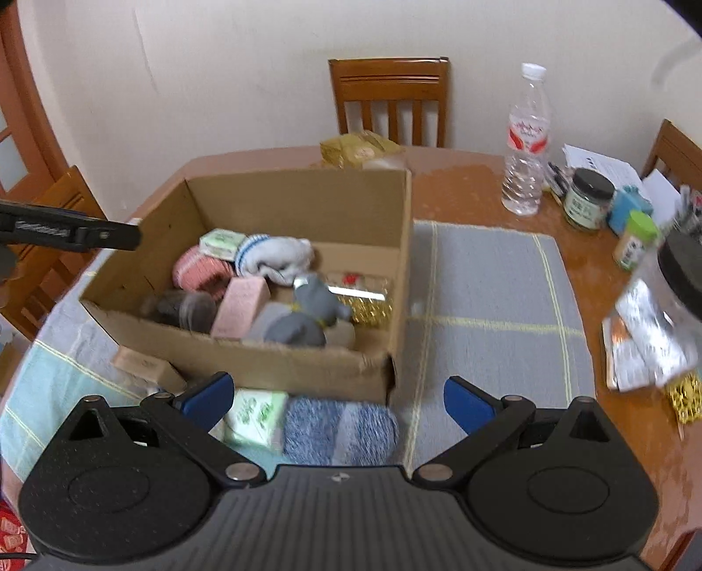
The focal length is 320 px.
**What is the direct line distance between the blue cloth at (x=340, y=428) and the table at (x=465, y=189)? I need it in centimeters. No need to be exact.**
42 centimeters

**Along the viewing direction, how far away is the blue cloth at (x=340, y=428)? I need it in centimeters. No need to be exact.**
21 centimeters

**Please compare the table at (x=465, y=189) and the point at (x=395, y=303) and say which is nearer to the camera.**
the point at (x=395, y=303)

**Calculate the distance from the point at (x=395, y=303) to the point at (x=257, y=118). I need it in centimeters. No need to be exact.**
118 centimeters

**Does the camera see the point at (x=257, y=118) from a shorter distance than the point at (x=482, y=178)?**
nope

